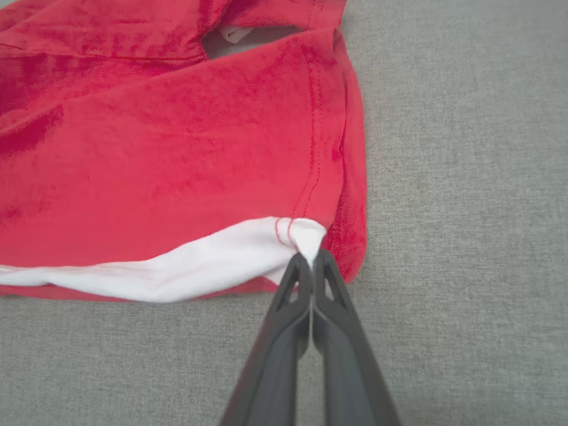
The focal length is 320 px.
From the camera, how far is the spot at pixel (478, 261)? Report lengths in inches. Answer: About 5.0 in
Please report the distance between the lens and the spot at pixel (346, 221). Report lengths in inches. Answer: About 5.6 in
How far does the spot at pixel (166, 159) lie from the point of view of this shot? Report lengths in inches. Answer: About 7.0 in
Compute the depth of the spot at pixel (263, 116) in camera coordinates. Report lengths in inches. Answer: About 6.5 in
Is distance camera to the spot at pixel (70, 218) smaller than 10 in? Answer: Yes
